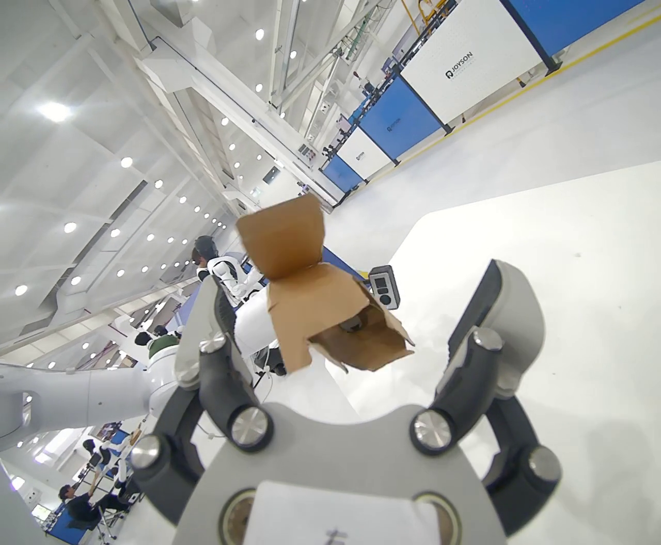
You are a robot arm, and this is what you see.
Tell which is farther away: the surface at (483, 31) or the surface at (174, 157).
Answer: That would be the surface at (174, 157).
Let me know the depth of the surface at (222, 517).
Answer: It's roughly 5 cm from the lens.
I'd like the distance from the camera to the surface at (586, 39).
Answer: 210 cm.
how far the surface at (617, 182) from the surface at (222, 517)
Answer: Around 62 cm, point to point.
